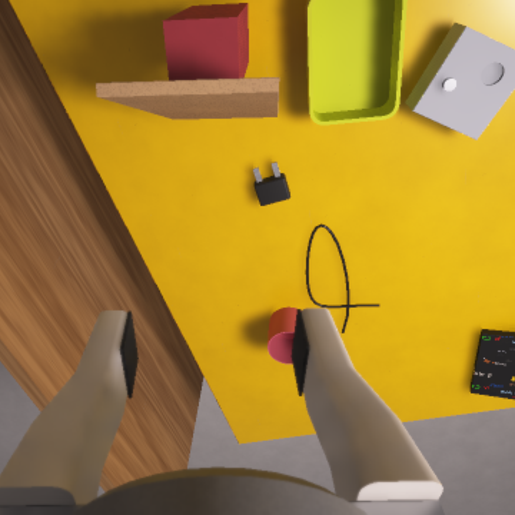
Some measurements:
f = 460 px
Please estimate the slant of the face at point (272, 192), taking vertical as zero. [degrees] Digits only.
90
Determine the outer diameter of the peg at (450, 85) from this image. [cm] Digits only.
1.1
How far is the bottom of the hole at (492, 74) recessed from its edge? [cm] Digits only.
0.3
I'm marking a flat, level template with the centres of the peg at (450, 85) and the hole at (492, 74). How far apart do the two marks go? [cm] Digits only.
3.8
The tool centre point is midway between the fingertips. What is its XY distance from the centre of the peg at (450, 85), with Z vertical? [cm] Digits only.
18.0
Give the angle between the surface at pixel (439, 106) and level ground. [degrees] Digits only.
0
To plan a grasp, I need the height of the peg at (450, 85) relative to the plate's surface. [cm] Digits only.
0.6
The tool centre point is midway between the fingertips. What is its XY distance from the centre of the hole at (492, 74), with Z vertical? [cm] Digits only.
21.7
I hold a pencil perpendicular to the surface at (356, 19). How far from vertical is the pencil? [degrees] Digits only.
0
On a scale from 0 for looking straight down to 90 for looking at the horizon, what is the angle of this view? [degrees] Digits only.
32
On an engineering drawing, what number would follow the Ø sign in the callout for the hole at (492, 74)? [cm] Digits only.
2.0
